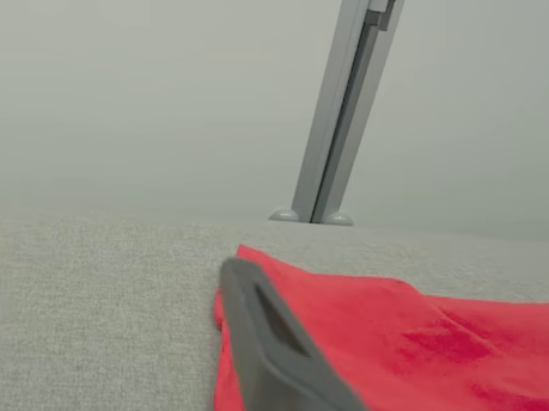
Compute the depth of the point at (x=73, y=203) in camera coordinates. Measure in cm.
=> 71.4
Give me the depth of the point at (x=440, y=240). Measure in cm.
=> 49.0
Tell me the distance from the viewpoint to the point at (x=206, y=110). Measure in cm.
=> 70.4
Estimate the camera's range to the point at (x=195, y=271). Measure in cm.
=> 36.1
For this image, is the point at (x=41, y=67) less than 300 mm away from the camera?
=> no
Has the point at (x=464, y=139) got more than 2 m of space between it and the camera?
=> no
